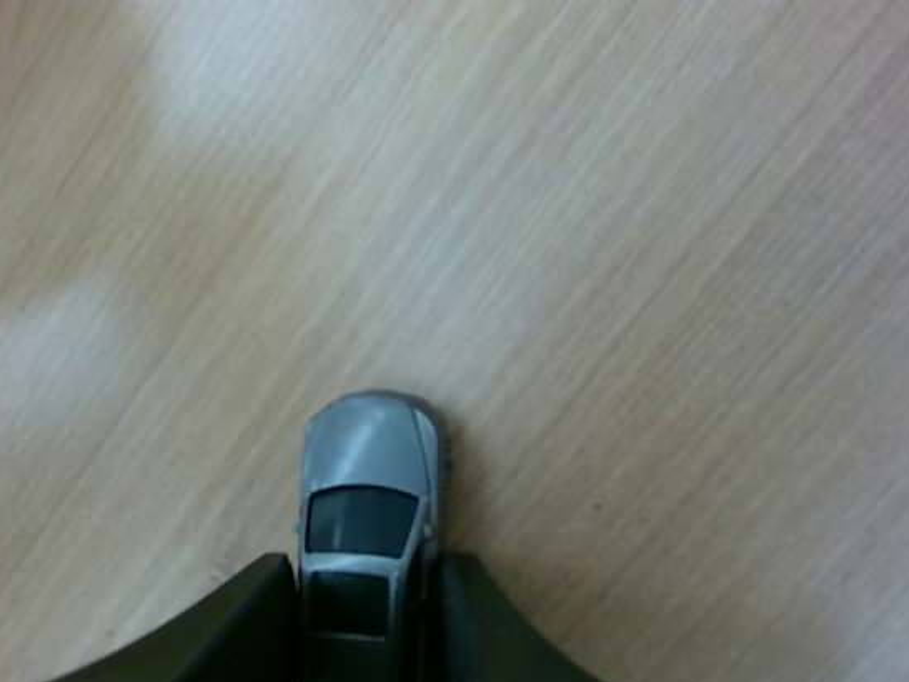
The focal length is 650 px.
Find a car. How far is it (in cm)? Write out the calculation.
Pixel: (377, 444)
Edges: (300, 580), (435, 584)
Apparent size = sqrt((435 - 300)^2 + (584 - 580)^2) = 135 px
Physical size ≈ 2.2 cm
Distance from the camera = focal length * physical size / apparent size = 650 * 2.2 / 135 = 10.6 cm
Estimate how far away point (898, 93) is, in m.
0.099
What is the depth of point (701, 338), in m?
0.106
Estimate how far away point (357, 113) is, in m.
0.123
